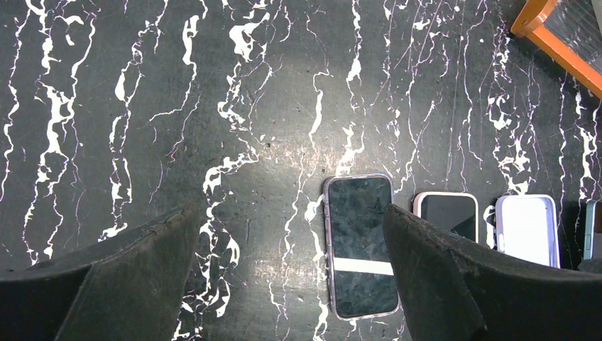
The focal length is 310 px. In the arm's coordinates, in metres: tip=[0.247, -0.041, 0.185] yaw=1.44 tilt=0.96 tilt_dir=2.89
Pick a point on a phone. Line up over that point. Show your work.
Phone: pixel (358, 195)
Spot straight below the gripper: (263, 202)
Error right in the picture ~ 0.098 m
Error up in the picture ~ 0.009 m
Picture right, in the arm's axes = (cos(yaw), sin(yaw)) = (cos(1.44), sin(1.44)) = (0.130, 0.991)
Picture up, in the arm's axes = (-sin(yaw), cos(yaw)) = (-0.991, 0.130)
Move = error right * picture right + error up * picture up = 0.098 * (0.130, 0.991) + 0.009 * (-0.991, 0.130) = (0.004, 0.098) m
New position = tip + move = (0.247, -0.041) + (0.004, 0.098) = (0.251, 0.057) m
Distance to move = sqrt(0.004**2 + 0.098**2) = 0.098 m
Lined up before moving (within 0.02 m)? 0.098 >= 0.02, so no
